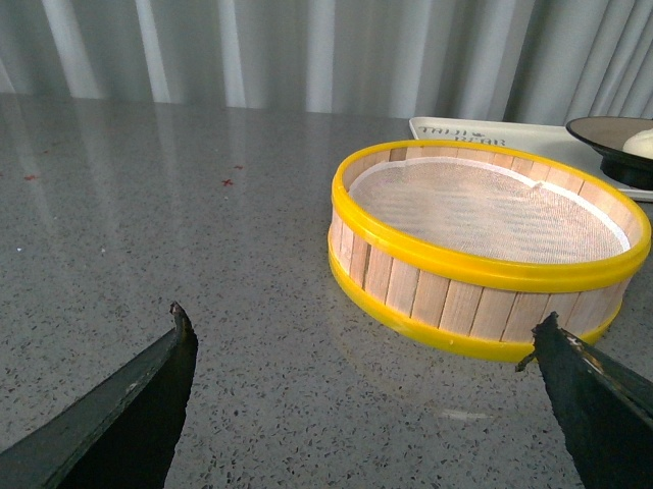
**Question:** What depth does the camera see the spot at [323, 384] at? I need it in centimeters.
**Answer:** Roughly 22.2 cm.

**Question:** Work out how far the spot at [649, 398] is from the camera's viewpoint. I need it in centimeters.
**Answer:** Roughly 7.1 cm from the viewpoint.

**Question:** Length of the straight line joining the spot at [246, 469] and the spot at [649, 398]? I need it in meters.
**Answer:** Just about 0.159 m.

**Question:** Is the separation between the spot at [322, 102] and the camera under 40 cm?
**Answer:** no

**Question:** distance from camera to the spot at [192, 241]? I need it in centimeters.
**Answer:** I'd say 34.2 cm.

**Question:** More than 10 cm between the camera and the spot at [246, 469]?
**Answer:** yes

